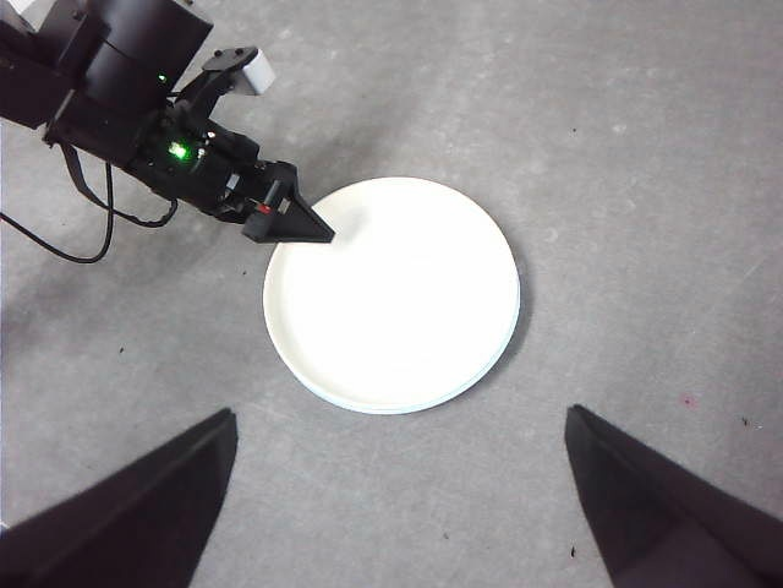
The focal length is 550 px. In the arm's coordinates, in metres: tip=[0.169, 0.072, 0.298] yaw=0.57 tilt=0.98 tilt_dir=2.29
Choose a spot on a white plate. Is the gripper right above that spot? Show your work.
White plate: pixel (393, 294)
Where the gripper would land: (486, 583)
Offset right in the picture ≈ -0.060 m
Offset up in the picture ≈ 0.212 m
Picture right, in the arm's axes = (cos(yaw), sin(yaw)) = (cos(0.57), sin(0.57)) = (0.842, 0.540)
Picture up, in the arm's axes = (-sin(yaw), cos(yaw)) = (-0.540, 0.842)
Move = offset right * picture right + offset up * picture up = -0.060 * (0.842, 0.540) + 0.212 * (-0.540, 0.842) = (-0.165, 0.146) m
New position = tip + move = (0.169, 0.072) + (-0.165, 0.146) = (0.004, 0.218) m
Distance to move = sqrt((-0.165)^2 + 0.146^2) = 0.220 m
Lined up (within 0.02 m)? 0.220 >= 0.02, so no
